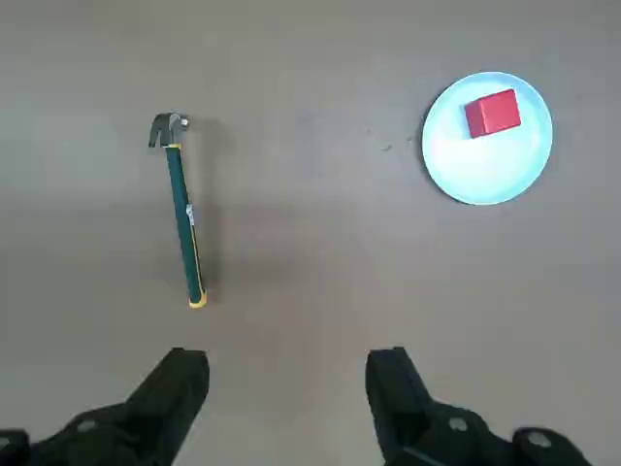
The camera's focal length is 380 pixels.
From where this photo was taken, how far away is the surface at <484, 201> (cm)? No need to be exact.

Depth: 55 cm.

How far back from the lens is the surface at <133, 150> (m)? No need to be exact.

Roughly 0.55 m from the viewpoint.

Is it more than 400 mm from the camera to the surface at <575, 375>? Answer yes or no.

yes

